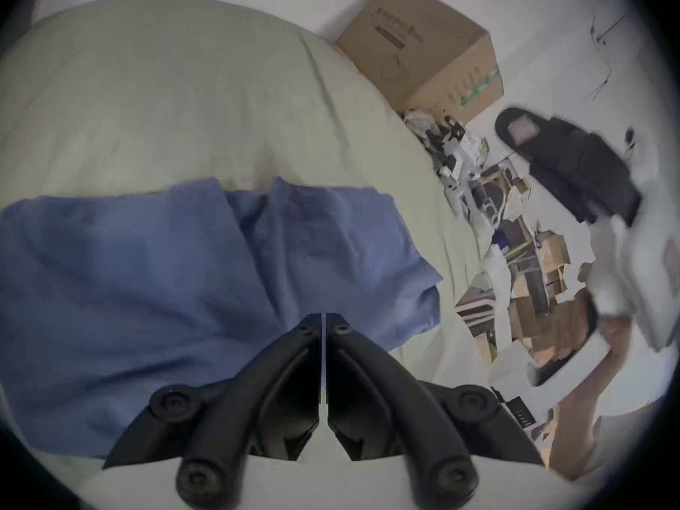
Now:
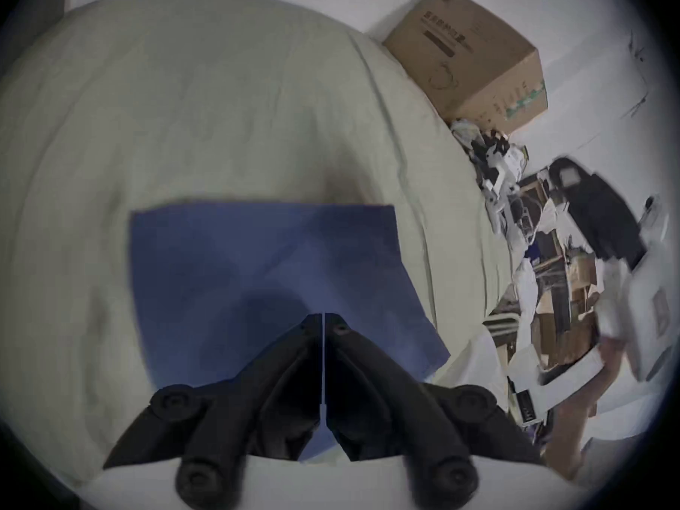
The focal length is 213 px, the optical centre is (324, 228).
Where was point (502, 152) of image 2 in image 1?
[458, 137]
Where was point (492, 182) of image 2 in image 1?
[450, 169]
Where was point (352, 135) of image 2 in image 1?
[287, 121]
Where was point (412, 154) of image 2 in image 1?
[358, 140]
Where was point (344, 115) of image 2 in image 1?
[280, 103]
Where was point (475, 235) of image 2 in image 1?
[434, 220]
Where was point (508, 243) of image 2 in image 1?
[473, 229]
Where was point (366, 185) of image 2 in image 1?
[300, 170]
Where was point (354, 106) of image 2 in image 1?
[293, 95]
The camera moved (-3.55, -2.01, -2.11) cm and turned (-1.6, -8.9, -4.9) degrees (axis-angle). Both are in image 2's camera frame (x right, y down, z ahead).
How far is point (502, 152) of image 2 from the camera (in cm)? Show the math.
In image 1: (458, 137)
Lens distortion: too large to triangulate
Estimated depth ≈ 52.8 cm
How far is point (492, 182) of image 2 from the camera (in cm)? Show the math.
In image 1: (450, 169)
Lens distortion: too large to triangulate
Estimated depth ≈ 56.0 cm
